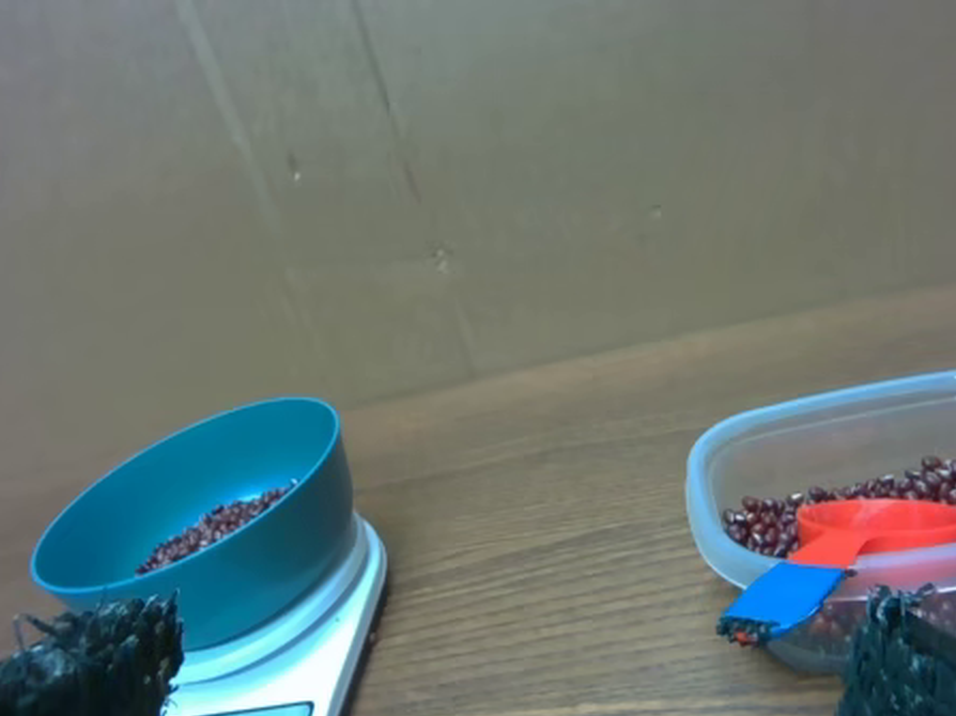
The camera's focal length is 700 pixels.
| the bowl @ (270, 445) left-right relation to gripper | Left. |
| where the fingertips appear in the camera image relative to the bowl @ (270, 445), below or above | Below. |
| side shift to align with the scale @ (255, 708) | Left 0.124 m. |
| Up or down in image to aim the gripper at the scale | Down. |
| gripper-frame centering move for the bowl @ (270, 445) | Left 0.162 m, down 0.152 m. |
